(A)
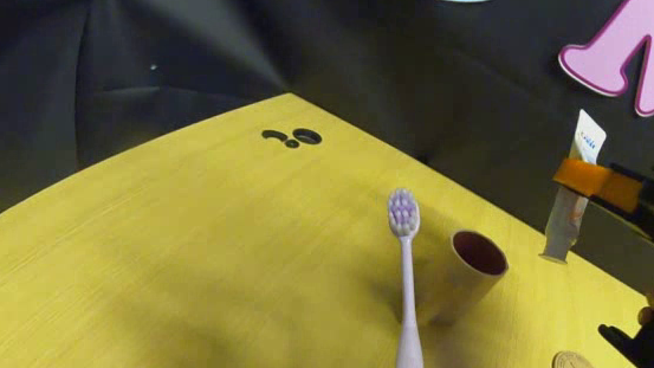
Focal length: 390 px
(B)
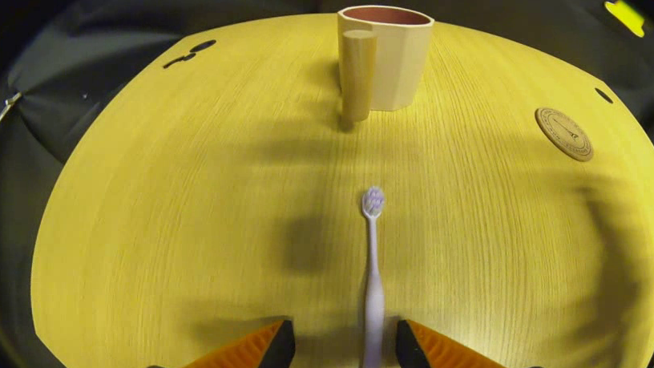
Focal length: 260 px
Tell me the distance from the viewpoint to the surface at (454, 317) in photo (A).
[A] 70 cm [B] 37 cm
[B] 37 cm

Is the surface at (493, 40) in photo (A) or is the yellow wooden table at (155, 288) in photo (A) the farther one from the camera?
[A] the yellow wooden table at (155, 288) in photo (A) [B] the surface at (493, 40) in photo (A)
[B] the surface at (493, 40) in photo (A)

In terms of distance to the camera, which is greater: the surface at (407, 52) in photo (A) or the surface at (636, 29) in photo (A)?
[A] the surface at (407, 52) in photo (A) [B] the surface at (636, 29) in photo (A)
[A] the surface at (407, 52) in photo (A)

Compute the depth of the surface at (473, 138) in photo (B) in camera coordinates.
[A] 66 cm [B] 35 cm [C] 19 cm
[C] 19 cm

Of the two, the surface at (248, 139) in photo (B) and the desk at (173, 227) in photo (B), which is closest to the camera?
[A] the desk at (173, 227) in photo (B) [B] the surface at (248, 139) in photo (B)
[A] the desk at (173, 227) in photo (B)

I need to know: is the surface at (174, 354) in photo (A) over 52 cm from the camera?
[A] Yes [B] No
[B] No

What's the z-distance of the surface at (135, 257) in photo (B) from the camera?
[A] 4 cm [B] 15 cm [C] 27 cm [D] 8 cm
[B] 15 cm

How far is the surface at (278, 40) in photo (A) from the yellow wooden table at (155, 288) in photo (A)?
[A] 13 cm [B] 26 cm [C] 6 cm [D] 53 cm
[D] 53 cm

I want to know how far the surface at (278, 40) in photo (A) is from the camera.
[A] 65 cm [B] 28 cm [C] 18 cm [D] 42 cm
[A] 65 cm

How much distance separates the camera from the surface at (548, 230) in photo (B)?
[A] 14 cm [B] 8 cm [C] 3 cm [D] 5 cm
[A] 14 cm

